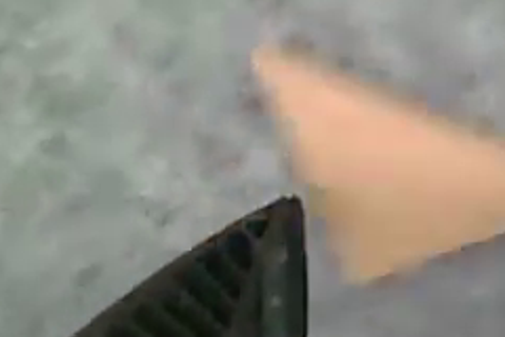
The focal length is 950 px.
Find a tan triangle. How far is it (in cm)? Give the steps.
Location: (409, 186)
Opposite edges: (358, 279), (429, 112)
Span in pixels = sqrt((429 - 358)^2 + (279 - 112)^2) = 181 px
Real span: about 2.4 cm
Distance from the camera = focal length * real span / span in pixels = 950 * 2.4 / 181 = 12.6 cm
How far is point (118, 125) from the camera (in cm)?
12.7
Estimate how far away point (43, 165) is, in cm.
12.9
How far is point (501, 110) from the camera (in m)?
0.129
